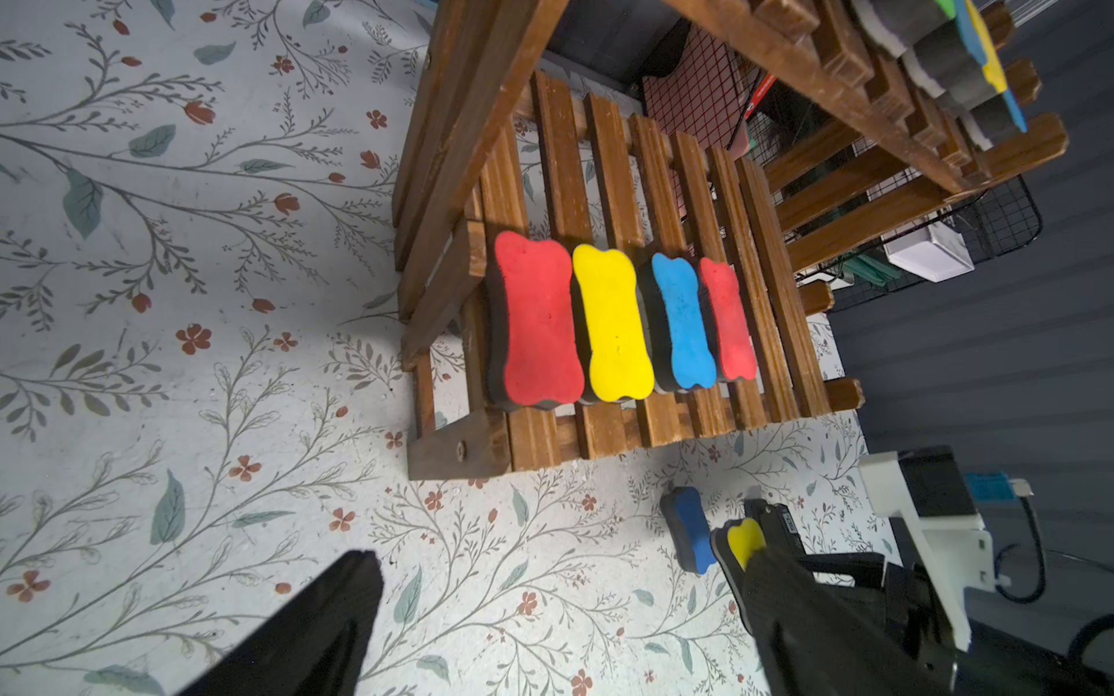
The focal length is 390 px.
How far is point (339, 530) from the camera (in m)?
0.24
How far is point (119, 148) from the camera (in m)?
0.24
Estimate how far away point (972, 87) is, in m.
0.17
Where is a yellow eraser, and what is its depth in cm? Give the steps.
Location: (621, 370)
Opposite edges: (603, 251), (624, 397)
Span in pixels = sqrt((624 - 603)**2 + (397 - 251)**2) = 148 px
Real span ~ 6.7 cm
Distance = focal length * real span / span in pixels = 390 * 6.7 / 148 = 17.7 cm
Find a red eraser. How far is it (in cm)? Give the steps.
Location: (729, 334)
Opposite edges: (712, 261), (739, 378)
Span in pixels = sqrt((739 - 712)**2 + (378 - 261)**2) = 120 px
Real span ~ 6.5 cm
Distance = focal length * real span / span in pixels = 390 * 6.5 / 120 = 21.1 cm
